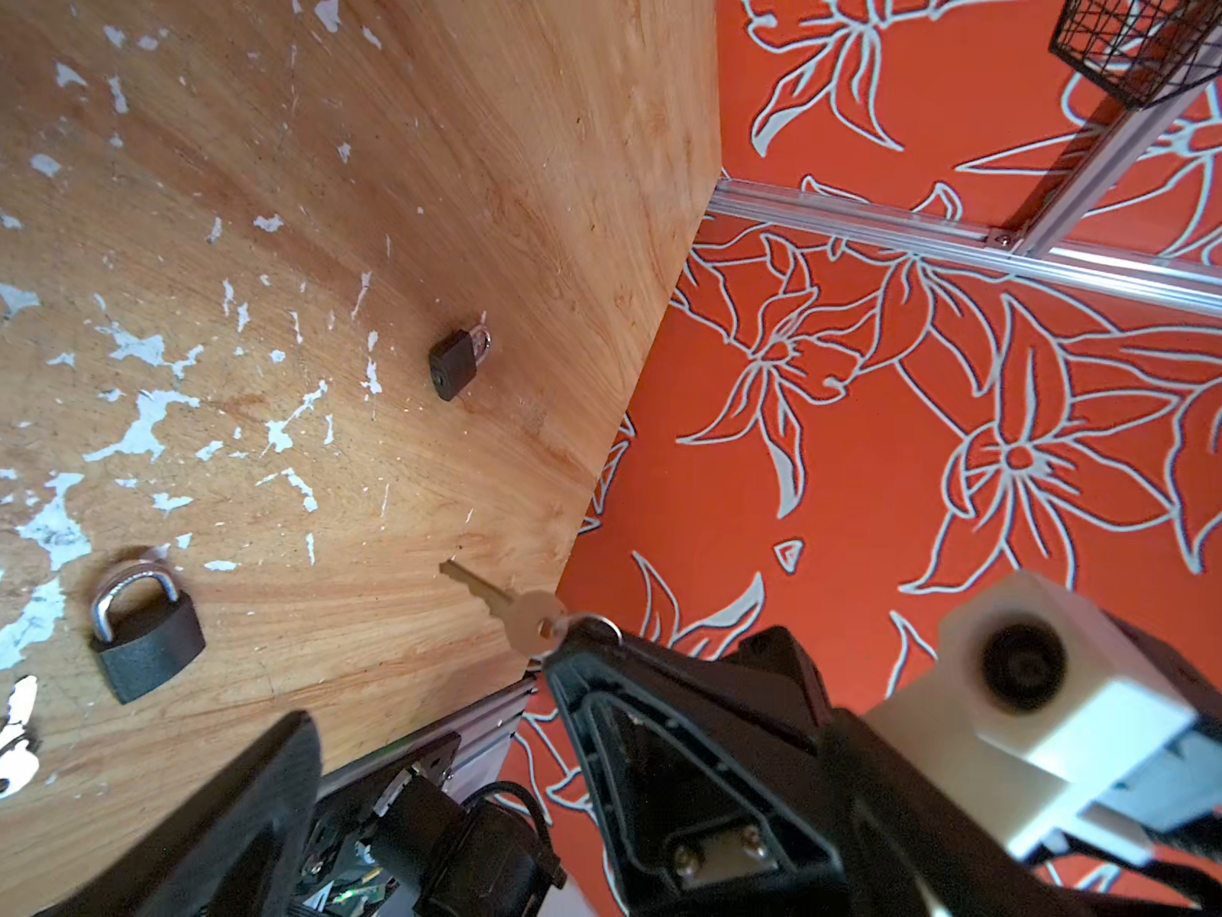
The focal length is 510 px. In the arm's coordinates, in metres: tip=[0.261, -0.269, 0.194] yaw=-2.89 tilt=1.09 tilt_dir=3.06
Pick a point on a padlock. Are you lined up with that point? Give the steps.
Padlock: pixel (148, 647)
Spot straight below the gripper: (38, 412)
Offset right in the picture ≈ -0.023 m, after correcting for the viewing angle (in raw pixels, the point is right of the landing spot)
Offset up in the picture ≈ -0.088 m
Picture right, in the arm's axes = (cos(yaw), sin(yaw)) = (cos(-2.89), sin(-2.89)) = (-0.969, -0.249)
Picture up, in the arm's axes = (-sin(yaw), cos(yaw)) = (0.249, -0.969)
Move = offset right × picture right + offset up × picture up = -0.023 × (-0.969, -0.249) + (-0.088) × (0.249, -0.969) = (0.000, 0.091) m
Target = tip + move = (0.261, -0.269) + (0.000, 0.091) = (0.261, -0.178) m
Distance to move = √(0.000² + 0.091²) = 0.091 m
Lined up (within 0.02 m)? 0.091 ≥ 0.02, so no
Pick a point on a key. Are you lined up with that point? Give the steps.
Key: pixel (535, 616)
Spot straight below the gripper: (38, 412)
Offset right in the picture ≈ 0.028 m
Offset up in the picture ≈ -0.024 m
Picture right, in the arm's axes = (cos(yaw), sin(yaw)) = (cos(-2.89), sin(-2.89)) = (-0.969, -0.249)
Picture up, in the arm's axes = (-sin(yaw), cos(yaw)) = (0.249, -0.969)
Move = offset right × picture right + offset up × picture up = 0.028 × (-0.969, -0.249) + (-0.024) × (0.249, -0.969) = (-0.033, 0.016) m
Target = tip + move = (0.261, -0.269) + (-0.033, 0.016) = (0.228, -0.253) m
Distance to move = √((-0.033)² + 0.016²) = 0.037 m
Lined up (within 0.02 m)? 0.037 ≥ 0.02, so no
